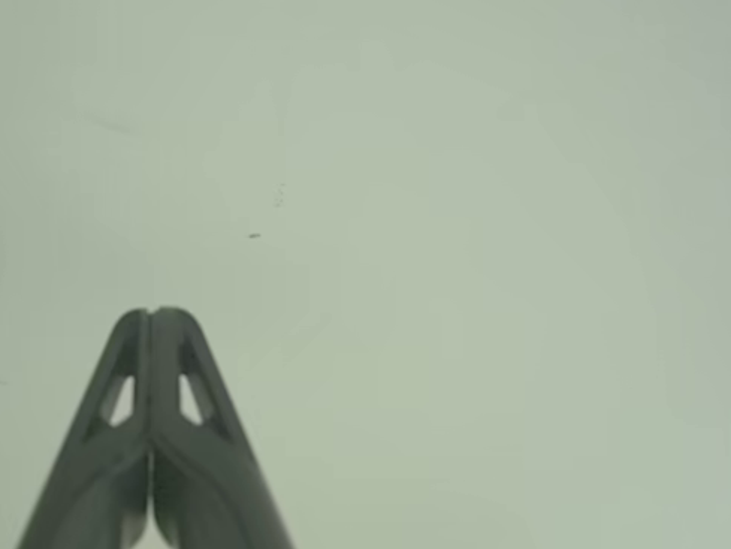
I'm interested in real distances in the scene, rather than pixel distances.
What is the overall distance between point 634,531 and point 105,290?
0.521 metres

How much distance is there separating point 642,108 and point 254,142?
0.862 ft

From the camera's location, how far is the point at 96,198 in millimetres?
518

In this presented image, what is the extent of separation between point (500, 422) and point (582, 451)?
0.077m

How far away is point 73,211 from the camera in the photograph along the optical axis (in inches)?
20.40

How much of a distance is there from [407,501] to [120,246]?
0.353m

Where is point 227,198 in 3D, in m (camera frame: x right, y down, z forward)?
(-0.101, -0.057, 0.544)

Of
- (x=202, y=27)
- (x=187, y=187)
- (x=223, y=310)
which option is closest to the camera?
(x=202, y=27)

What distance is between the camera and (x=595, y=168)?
0.585 meters

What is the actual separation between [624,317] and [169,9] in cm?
41.8

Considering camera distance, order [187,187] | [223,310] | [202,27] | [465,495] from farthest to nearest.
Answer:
[465,495] > [223,310] > [187,187] > [202,27]

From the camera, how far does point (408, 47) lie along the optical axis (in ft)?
1.719

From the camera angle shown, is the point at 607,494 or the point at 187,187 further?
the point at 607,494

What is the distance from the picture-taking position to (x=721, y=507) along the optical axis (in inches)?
29.45

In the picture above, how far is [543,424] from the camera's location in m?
0.682

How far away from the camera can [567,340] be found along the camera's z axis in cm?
64.8

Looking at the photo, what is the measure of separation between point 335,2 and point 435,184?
15.2 centimetres

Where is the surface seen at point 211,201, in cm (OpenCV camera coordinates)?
(-11.3, -5.5, 54.2)

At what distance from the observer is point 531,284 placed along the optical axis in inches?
24.45

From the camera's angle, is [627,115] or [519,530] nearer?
[627,115]

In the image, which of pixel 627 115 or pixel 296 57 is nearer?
pixel 296 57

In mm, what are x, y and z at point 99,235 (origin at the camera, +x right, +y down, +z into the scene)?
(-199, -30, 532)

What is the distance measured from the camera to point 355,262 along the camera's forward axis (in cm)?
58.8
